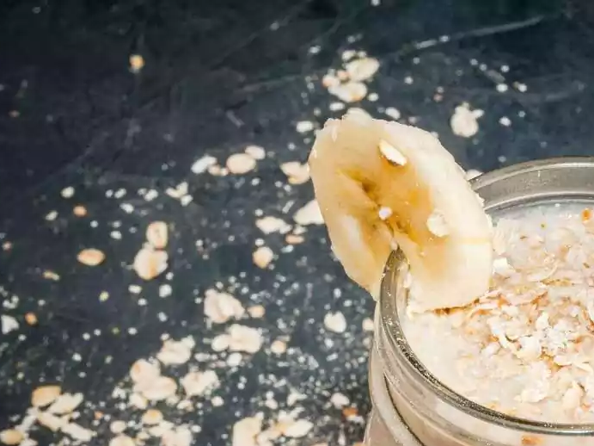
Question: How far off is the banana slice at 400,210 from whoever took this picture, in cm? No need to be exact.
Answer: 33 centimetres.

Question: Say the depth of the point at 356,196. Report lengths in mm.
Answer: 343 millimetres.

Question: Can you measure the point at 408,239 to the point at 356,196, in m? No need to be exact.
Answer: 0.02 metres.

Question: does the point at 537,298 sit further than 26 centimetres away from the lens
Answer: Yes.

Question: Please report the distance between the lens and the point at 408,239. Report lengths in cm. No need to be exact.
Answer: 33 centimetres.

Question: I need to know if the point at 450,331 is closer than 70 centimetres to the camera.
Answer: Yes.

